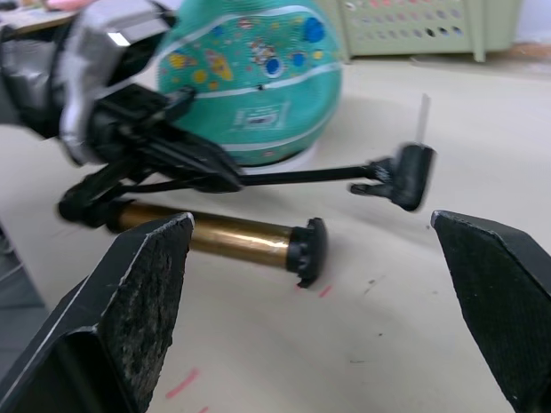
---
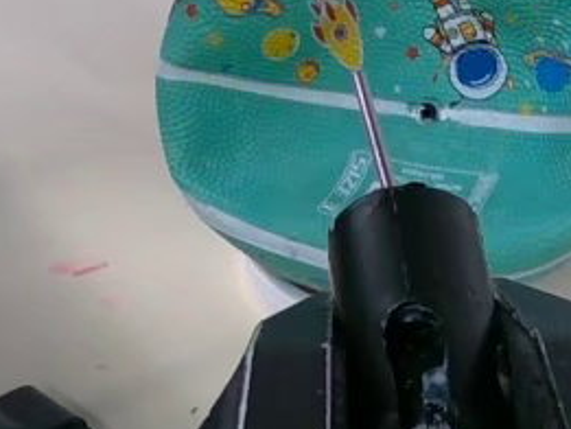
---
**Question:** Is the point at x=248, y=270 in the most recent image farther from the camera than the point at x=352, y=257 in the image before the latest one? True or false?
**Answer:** true

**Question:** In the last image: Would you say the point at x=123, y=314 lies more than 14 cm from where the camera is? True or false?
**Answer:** true

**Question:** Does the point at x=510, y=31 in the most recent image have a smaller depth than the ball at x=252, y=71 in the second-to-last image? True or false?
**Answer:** true

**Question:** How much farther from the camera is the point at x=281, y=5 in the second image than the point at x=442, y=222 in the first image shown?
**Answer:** 18.4 cm

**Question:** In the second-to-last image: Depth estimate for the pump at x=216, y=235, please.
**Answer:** approx. 24.9 cm

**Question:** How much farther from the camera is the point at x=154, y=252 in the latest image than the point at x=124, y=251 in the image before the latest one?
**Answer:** 27.4 cm

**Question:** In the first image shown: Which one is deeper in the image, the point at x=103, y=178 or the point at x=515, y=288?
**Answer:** the point at x=103, y=178

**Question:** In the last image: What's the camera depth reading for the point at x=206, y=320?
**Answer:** approx. 31.0 cm

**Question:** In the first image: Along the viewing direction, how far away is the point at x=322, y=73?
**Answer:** approx. 28.0 cm

